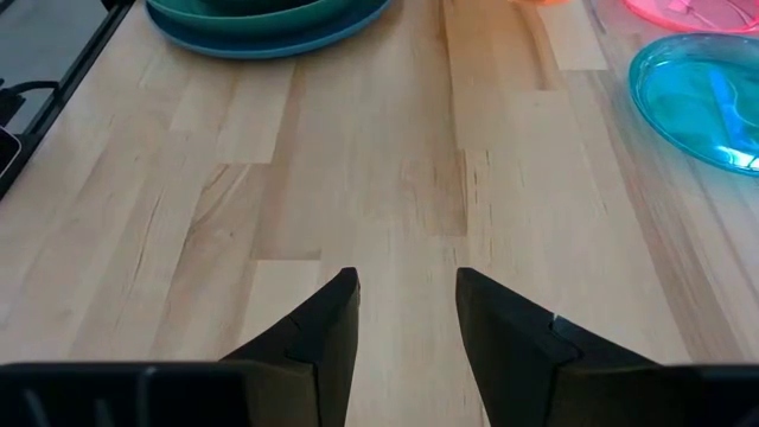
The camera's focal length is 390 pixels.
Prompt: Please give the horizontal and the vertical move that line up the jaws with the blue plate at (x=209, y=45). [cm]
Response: For the TCP to aim directly at the blue plate at (x=209, y=45), the required in-plane correction is 15.9 centimeters left and 7.7 centimeters up.

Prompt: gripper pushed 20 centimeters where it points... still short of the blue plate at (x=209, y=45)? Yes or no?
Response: yes

